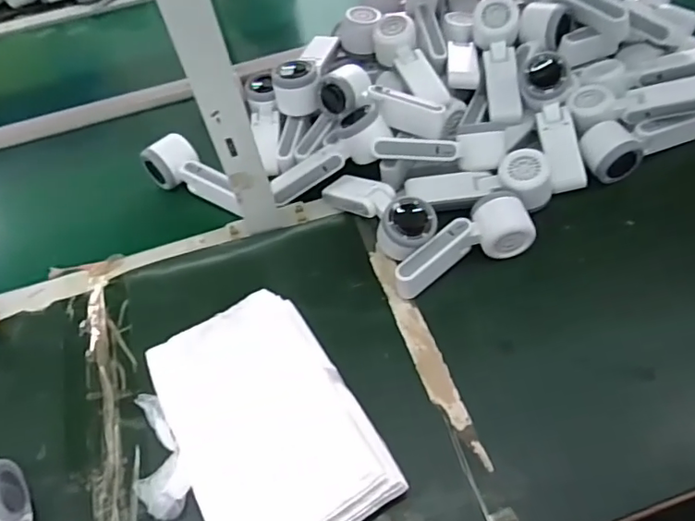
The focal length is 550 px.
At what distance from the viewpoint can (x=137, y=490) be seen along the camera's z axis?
1.629 ft

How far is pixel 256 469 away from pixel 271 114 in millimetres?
477

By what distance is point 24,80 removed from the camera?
1615 mm

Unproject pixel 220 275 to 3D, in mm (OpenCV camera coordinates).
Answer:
(-145, 17, 638)

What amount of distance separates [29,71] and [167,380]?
1465mm

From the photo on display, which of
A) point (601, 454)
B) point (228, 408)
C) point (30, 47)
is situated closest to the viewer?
point (228, 408)

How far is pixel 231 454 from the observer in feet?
1.561

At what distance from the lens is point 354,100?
0.684m

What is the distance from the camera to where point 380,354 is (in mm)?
556

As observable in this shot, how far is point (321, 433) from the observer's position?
19.01 inches

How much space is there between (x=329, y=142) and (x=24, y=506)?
1.615 ft

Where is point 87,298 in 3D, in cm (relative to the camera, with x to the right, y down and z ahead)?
(-29.4, 4.3, 63.4)

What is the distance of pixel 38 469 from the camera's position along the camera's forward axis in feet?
1.733

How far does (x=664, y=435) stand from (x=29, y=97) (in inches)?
70.49

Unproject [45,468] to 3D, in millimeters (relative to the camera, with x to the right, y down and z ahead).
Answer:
(-283, 196, 528)

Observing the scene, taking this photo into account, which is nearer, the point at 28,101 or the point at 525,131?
the point at 525,131

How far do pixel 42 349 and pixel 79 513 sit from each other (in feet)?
0.628

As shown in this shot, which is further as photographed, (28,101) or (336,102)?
(28,101)

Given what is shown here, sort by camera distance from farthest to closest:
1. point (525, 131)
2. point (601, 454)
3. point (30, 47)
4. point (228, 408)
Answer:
1. point (30, 47)
2. point (525, 131)
3. point (601, 454)
4. point (228, 408)

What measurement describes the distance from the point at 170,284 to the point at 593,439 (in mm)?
515

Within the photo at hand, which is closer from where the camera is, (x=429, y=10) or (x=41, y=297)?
(x=41, y=297)

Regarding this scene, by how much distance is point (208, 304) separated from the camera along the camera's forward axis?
24.41 inches

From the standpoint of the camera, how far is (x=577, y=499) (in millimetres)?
659
